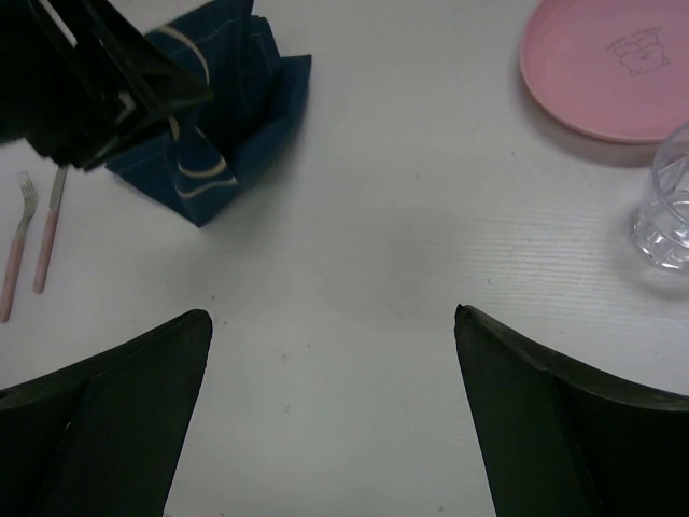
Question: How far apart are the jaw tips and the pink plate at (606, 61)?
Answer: 37.6 cm

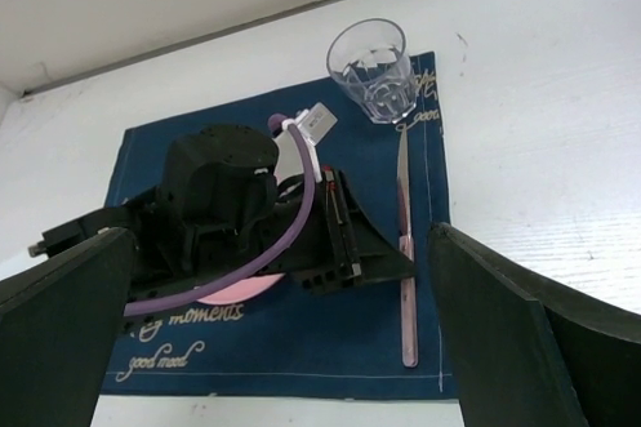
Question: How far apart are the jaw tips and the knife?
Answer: 37.7 cm

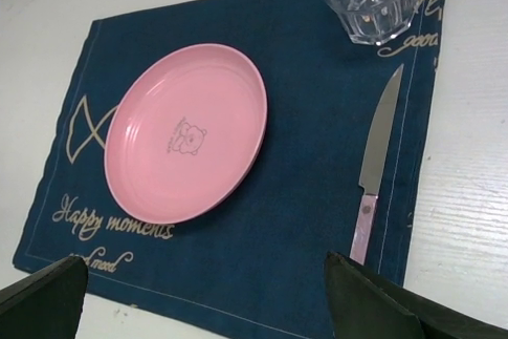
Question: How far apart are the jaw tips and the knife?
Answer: 26.2 cm

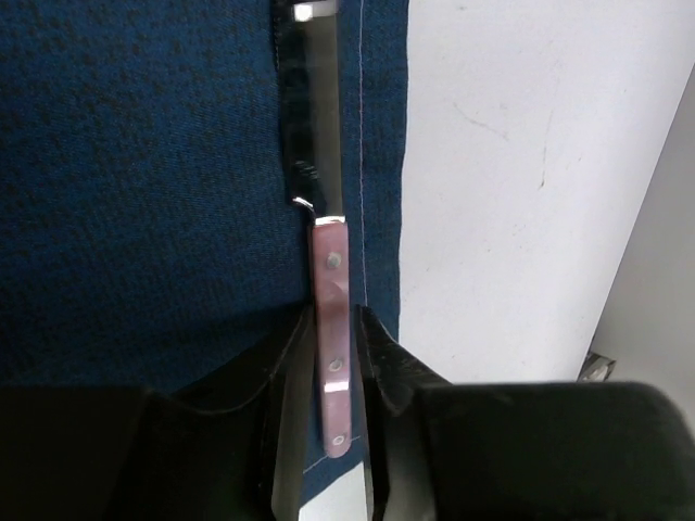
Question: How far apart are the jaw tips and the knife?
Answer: 8.7 cm

